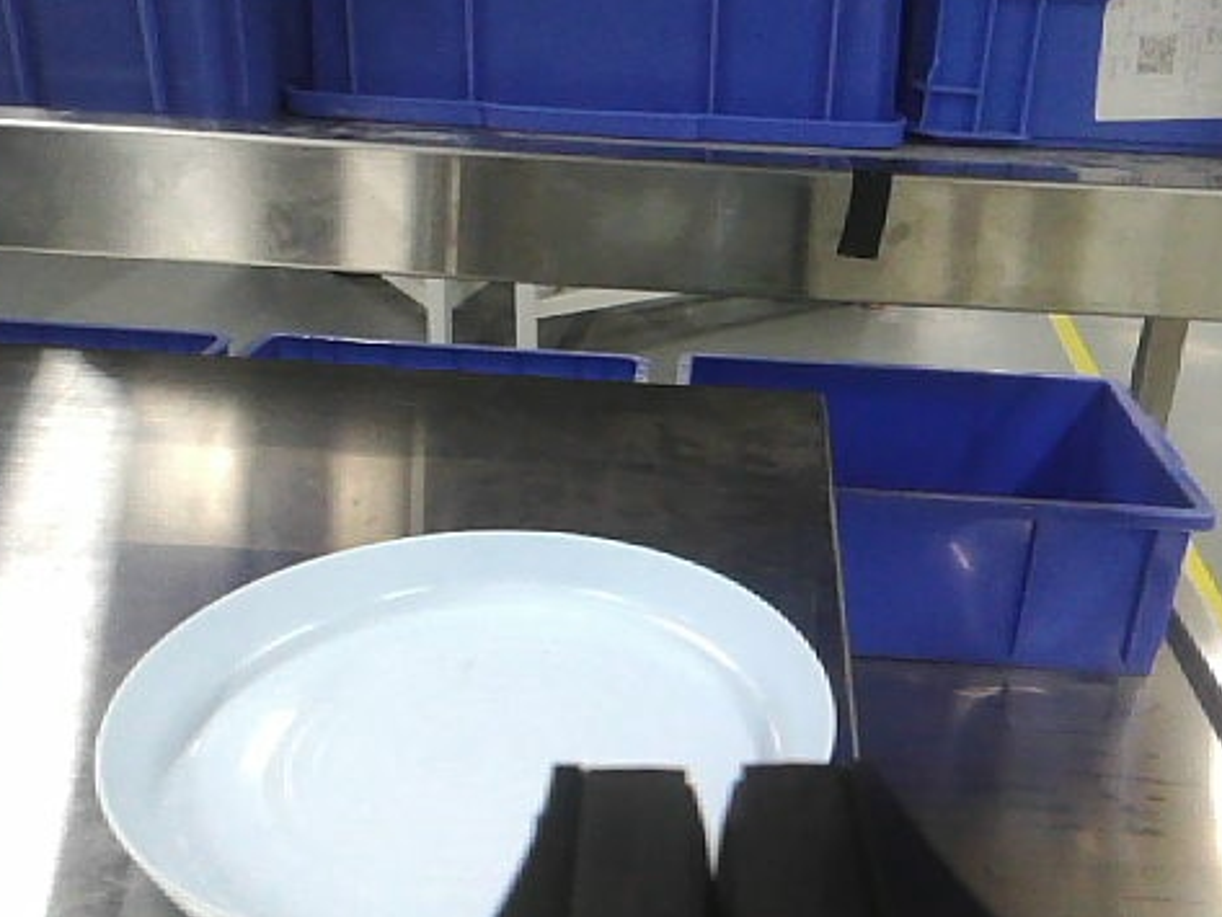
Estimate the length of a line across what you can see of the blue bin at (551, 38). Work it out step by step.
Real size: about 33.7 cm
Endpoints: (313, 38), (897, 38)
Size in pixels = 897 - 313 = 584 px
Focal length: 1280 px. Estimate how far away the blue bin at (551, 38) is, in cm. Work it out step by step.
Distance = focal length * real size / size in pixels = 1280 * 33.7 / 584 = 73.9 cm
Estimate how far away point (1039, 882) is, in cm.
91.3
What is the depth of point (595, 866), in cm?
9.8
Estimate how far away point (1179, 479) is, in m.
1.136
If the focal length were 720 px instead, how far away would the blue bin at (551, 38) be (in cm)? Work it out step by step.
Distance = focal length * real size / size in pixels = 720 * 33.7 / 584 = 41.5 cm
